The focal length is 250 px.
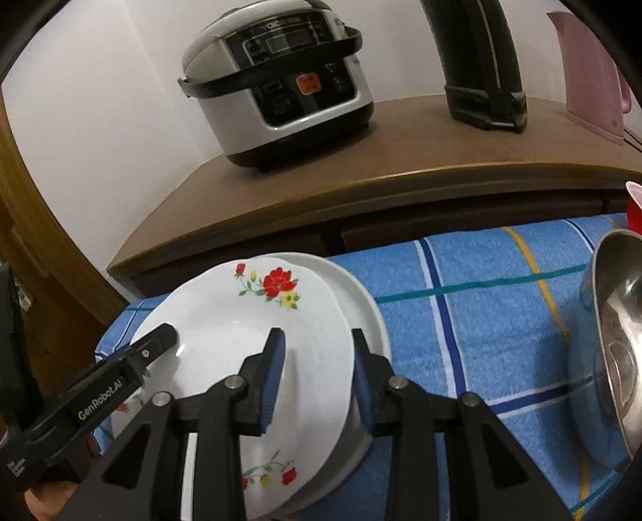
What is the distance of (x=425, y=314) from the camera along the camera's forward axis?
130 mm

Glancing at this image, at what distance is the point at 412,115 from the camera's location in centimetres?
28.7

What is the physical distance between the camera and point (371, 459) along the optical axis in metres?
0.086

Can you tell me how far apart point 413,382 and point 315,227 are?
16.1 centimetres

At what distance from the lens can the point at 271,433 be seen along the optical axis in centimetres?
10.5

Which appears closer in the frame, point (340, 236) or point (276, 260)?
point (276, 260)

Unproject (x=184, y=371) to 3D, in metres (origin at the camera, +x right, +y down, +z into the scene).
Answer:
(-0.095, 0.072, 0.153)

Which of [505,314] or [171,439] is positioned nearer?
[171,439]

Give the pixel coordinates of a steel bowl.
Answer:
(618, 341)

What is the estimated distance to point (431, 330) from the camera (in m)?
0.121

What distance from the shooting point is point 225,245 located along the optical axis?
0.237 metres

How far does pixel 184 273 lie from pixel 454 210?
0.299 meters

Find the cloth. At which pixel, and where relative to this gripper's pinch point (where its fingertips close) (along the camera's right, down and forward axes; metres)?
(481, 301), offset (0.097, -0.021, -0.010)

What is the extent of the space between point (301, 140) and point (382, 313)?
7.33 inches

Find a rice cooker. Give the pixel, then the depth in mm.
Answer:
[280, 80], 176 mm

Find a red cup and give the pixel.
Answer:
[633, 209]

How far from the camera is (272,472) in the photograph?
0.266 ft

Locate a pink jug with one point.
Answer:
(590, 72)

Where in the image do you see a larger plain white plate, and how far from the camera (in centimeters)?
(361,304), 14.3 centimeters

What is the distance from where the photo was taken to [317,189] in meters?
0.187

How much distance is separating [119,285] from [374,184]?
1.366ft

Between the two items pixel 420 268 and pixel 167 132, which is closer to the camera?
pixel 420 268

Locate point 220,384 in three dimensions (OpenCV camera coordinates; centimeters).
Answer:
(-3.2, 3.8, 7.4)
